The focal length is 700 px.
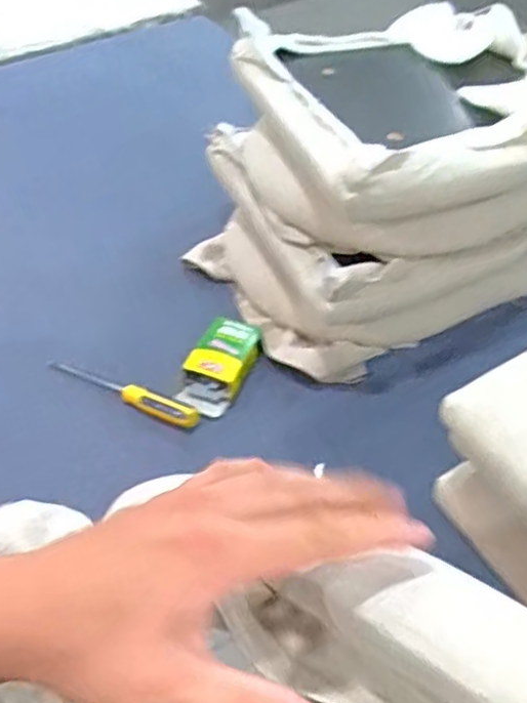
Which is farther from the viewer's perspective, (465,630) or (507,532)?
(507,532)

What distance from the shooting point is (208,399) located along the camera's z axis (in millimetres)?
963

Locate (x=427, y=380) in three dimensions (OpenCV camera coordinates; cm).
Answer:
(23.0, 4.1, 97.3)

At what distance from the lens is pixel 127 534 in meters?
0.312

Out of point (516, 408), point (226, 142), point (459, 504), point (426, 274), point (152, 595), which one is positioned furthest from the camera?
point (226, 142)

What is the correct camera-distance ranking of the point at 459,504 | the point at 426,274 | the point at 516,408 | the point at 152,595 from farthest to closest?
the point at 426,274 → the point at 459,504 → the point at 516,408 → the point at 152,595

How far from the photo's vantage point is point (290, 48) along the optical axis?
3.555ft

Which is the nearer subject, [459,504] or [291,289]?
[459,504]

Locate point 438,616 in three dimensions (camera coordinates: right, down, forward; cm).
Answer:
(7.5, 11.4, 30.1)

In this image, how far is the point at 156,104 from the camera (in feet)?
4.944

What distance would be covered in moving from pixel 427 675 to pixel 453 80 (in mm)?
953

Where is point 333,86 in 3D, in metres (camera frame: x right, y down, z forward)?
(0.112, -0.422, 1.090)

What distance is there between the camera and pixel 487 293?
1.024 meters

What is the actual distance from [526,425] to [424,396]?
274 mm

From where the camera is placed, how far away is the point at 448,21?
3.602 feet

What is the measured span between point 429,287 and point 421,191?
0.166 m

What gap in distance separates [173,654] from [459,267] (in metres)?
0.788

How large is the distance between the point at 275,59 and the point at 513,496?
767 millimetres

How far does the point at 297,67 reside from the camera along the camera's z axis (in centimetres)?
109.1

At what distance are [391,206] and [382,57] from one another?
0.373m

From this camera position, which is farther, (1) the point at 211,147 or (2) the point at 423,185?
(1) the point at 211,147

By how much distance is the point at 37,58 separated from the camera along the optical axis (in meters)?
1.728

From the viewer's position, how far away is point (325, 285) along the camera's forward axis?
0.881m
